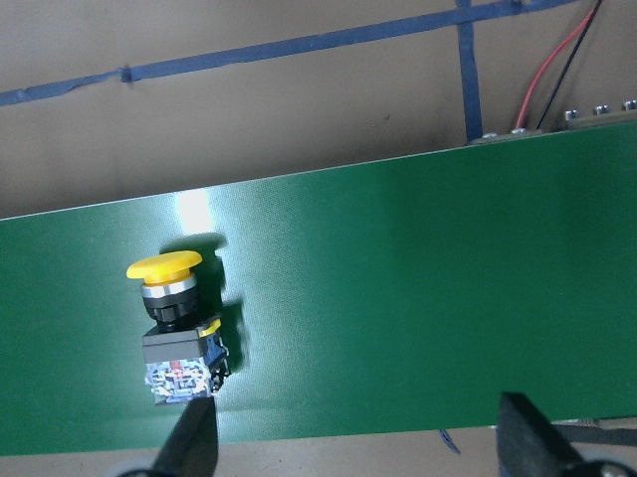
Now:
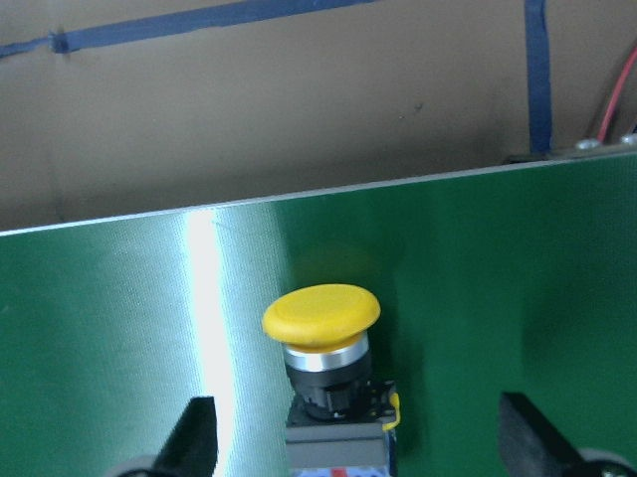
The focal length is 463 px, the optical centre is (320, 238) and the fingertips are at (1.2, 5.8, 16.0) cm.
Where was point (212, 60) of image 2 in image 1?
[237, 86]
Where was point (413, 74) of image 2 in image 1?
[382, 94]
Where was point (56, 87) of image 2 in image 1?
[122, 107]
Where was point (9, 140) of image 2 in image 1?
[86, 145]
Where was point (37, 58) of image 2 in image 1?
[108, 86]
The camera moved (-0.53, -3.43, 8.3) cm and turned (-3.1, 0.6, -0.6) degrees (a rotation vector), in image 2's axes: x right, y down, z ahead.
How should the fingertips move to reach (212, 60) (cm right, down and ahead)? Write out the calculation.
In image 1: (237, 86)
Lens distortion: small
With the camera's turn undone = (237, 86) rotated by (3.1, -0.6, 0.6) degrees = (232, 56)
Disparity in x = 232 - 212 = 20 px
Pixels from centre = 232 - 320 = -88 px
Depth = (focal length * move right - pixels from centre * move ahead) / disparity = (463 * (-0.53) - (-88) * 8.3) / 20 = (-245.39 - (-730.4)) / 20 = 485.01 / 20 = 24.3 cm
Right of the camera = (x - centre x) * depth / focal length = (212 - 320) * 24.3 / 463 = -5.7 cm
Down from the camera = (y - centre y) * depth / focal length = (60 - 238) * 24.3 / 463 = -9.3 cm
From the fingertips = (right, down, depth) - fingertips = (-5.7, -9.3, 24.3) - (1.2, 5.8, 16.0) = (-6.9, -15.1, 8.3) cm
Is that point where the fingertips would close? no
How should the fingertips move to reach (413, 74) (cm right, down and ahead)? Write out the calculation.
In image 1: (382, 94)
Lens distortion: small
With the camera's turn undone = (382, 94) rotated by (3.1, -0.6, 0.6) degrees = (380, 67)
Disparity in x = 380 - 413 = -33 px
Pixels from centre = 380 - 320 = 60 px
Depth = (focal length * move right - pixels from centre * move ahead) / disparity = (463 * (-0.53) - 60 * 8.3) / (-33) = (-245.39 - 498) / (-33) = -743.39 / (-33) = 22.5 cm
Right of the camera = (x - centre x) * depth / focal length = (413 - 320) * 22.5 / 463 = 4.5 cm
Down from the camera = (y - centre y) * depth / focal length = (74 - 238) * 22.5 / 463 = -8.0 cm
From the fingertips = (right, down, depth) - fingertips = (4.5, -8.0, 22.5) - (1.2, 5.8, 16.0) = (3.3, -13.8, 6.5) cm
Is that point where the fingertips would close? no
